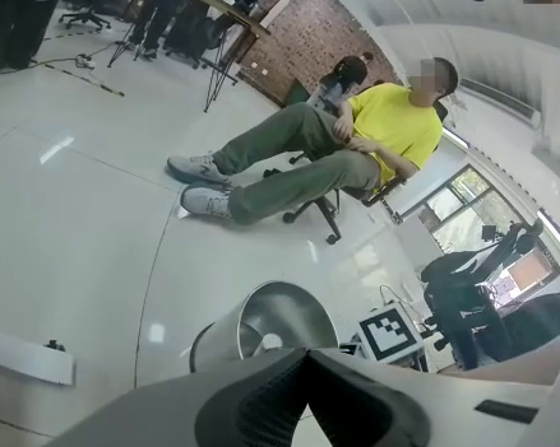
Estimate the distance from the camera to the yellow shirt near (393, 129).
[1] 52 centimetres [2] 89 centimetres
2
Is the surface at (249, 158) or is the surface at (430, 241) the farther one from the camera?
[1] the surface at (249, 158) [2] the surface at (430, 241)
2
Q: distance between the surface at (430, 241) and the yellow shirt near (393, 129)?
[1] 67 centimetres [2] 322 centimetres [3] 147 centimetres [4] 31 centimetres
2
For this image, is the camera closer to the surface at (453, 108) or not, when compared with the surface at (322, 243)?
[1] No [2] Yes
1
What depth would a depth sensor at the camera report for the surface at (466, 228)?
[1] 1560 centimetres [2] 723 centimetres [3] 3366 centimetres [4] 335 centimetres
4
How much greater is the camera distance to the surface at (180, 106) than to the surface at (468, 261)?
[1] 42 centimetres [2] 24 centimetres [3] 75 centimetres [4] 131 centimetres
1
